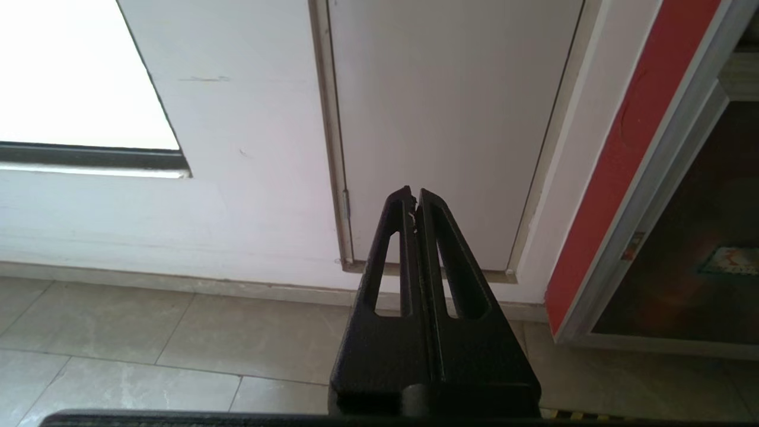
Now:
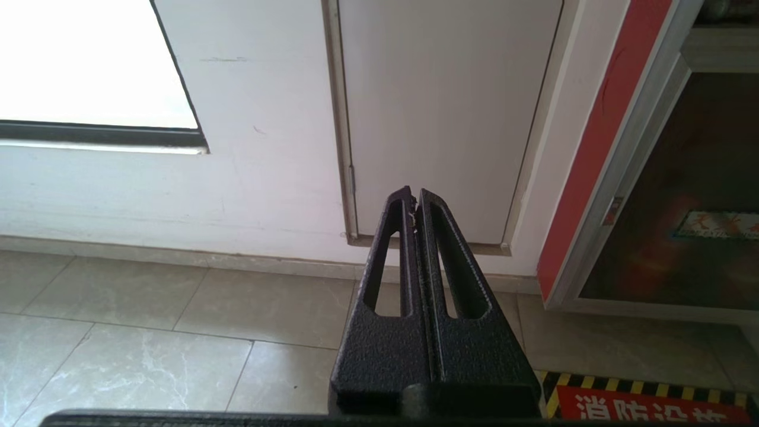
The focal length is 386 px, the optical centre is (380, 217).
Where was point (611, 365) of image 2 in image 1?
[626, 402]
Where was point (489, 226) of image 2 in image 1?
[493, 252]
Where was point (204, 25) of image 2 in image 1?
[181, 41]
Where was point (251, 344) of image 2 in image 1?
[239, 379]
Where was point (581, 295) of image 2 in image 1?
[595, 330]
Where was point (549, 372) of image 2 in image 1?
[559, 411]
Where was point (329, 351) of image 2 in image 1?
[323, 387]
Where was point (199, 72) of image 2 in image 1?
[177, 92]
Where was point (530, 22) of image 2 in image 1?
[542, 38]
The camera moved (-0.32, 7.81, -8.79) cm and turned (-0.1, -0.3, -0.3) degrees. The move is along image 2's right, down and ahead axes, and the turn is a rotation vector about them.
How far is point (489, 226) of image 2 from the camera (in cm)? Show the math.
Same point in image 1: (493, 252)
Lens distortion: small
With the camera's turn undone = (493, 252) rotated by (0.1, 0.3, 0.3) degrees = (495, 252)
Shift in y = 252 - 226 = 26 px
Pixels from centre = 252 - 217 = 35 px
Depth = (focal length * move down - pixels from centre * move ahead) / shift = (386 * 7.81 - 35 * (-8.79)) / 26 = (3014.66 - (-307.65)) / 26 = 3322.31 / 26 = 127.8 cm
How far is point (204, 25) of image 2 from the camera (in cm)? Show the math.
Same point in image 1: (181, 41)
Lens distortion: small
With the camera's turn undone = (181, 41) rotated by (0.1, 0.3, 0.3) degrees = (184, 40)
Shift in x = 184 - 204 = -20 px
Pixels from centre = 184 - 380 = -196 px
Depth = (focal length * move right - pixels from centre * move ahead) / shift = (386 * (-0.32) - (-196) * (-8.79)) / (-20) = (-123.52 - 1722.84) / (-20) = -1846.36 / (-20) = 92.3 cm
